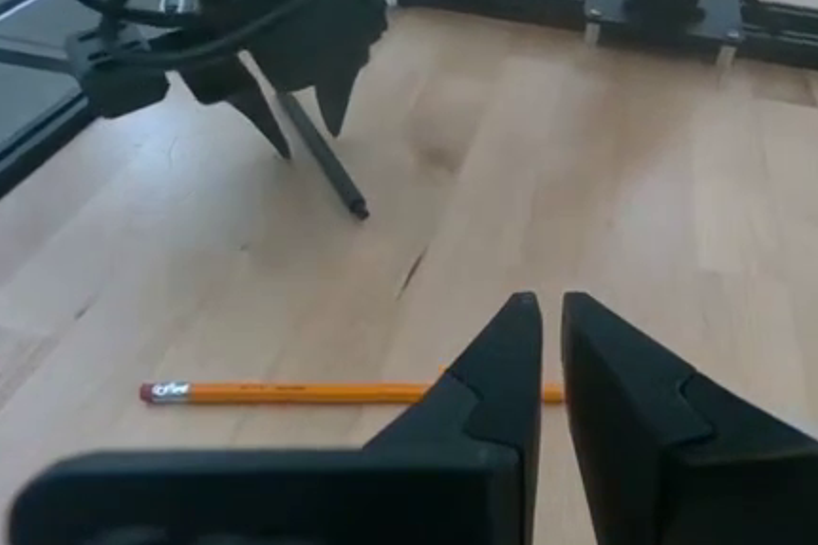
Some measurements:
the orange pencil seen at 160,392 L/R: Left.
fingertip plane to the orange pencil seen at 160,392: 115 mm.
